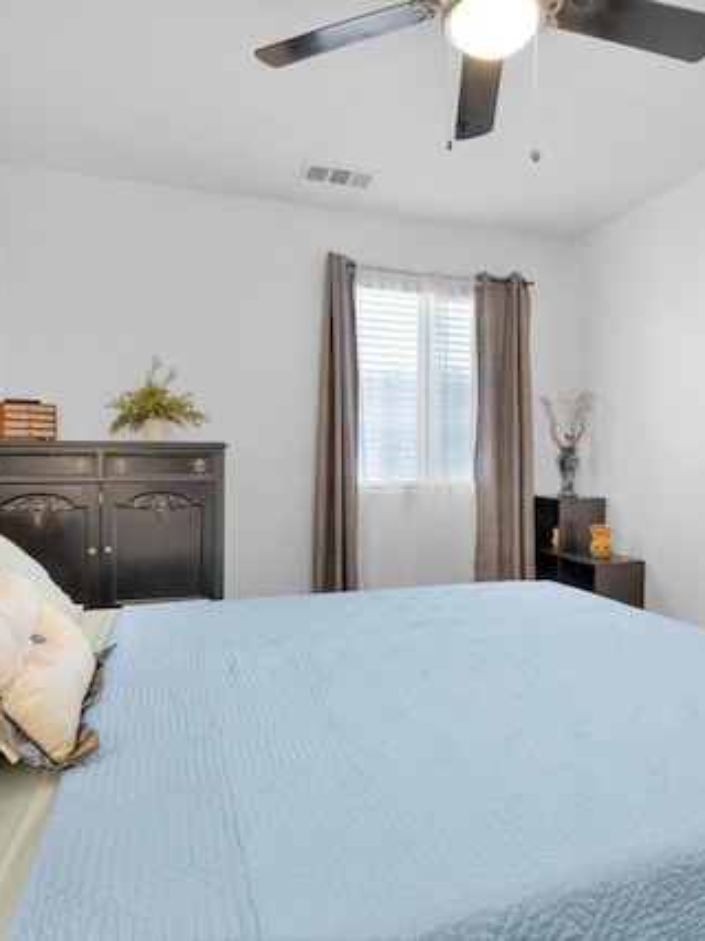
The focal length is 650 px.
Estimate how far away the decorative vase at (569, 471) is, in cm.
419.9
